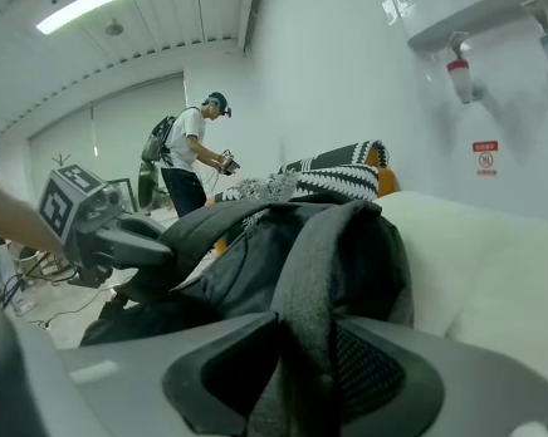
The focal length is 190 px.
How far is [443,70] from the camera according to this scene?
143 mm

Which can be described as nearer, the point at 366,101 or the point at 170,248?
the point at 170,248

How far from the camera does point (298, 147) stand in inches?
60.22

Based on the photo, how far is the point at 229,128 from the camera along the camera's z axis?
2728 mm

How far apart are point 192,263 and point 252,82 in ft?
10.586

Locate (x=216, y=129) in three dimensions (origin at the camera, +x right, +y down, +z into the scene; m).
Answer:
(-0.888, -1.330, 2.718)

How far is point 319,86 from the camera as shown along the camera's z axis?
969 millimetres

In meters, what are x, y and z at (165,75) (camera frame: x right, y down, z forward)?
(-1.835, -2.282, 2.511)

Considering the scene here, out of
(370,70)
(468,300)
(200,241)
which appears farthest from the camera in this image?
(370,70)

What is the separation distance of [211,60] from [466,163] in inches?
140.16

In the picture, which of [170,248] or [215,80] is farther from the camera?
[215,80]

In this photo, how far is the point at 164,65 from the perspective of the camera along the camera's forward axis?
2.358 meters

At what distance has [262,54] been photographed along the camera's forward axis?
1895mm

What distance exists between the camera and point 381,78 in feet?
1.782

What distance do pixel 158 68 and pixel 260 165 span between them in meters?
2.317

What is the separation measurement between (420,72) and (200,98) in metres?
3.200

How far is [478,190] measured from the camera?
0.514ft

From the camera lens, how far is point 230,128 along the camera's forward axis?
272.9 centimetres

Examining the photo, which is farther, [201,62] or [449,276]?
[201,62]

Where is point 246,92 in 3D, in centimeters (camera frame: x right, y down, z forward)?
(-46.4, -194.2, 264.1)

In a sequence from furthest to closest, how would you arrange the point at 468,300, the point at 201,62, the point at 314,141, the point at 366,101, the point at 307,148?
the point at 201,62 → the point at 307,148 → the point at 314,141 → the point at 366,101 → the point at 468,300

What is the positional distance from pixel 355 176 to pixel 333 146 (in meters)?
0.514

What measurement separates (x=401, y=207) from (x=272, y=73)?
214.9 centimetres
